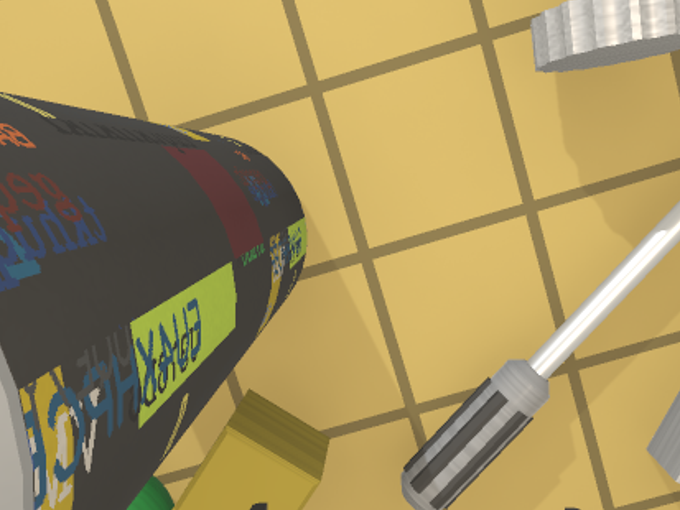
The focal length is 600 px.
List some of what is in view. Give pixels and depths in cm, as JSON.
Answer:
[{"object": "can", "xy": [32, 338], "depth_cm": 3.8}, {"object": "screwdriver", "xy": [526, 380], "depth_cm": 15.1}, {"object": "block", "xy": [256, 472], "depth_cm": 14.6}]

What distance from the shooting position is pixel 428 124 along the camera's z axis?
158 mm

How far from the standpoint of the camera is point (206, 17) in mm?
158

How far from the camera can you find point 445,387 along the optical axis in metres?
0.167

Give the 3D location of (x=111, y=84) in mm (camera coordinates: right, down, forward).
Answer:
(-60, -45, 162)

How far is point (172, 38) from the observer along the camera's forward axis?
0.523 ft

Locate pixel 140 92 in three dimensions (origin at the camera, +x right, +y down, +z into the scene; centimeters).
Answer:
(-5.2, -4.3, 16.2)

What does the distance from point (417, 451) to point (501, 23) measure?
11.8 cm

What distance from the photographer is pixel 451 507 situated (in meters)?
0.172

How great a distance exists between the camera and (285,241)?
0.127 meters

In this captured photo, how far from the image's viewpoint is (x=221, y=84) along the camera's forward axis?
160 millimetres

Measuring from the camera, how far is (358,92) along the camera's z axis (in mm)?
158
